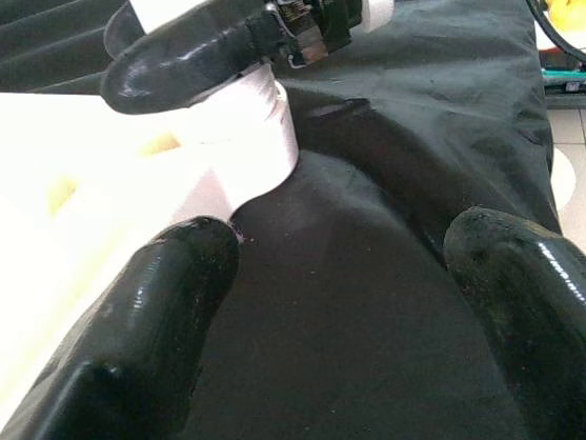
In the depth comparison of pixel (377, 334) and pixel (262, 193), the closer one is pixel (377, 334).
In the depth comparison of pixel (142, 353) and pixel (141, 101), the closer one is pixel (142, 353).
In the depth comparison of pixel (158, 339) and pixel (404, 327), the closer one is pixel (158, 339).
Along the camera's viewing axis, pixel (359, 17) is 15.0 cm out.
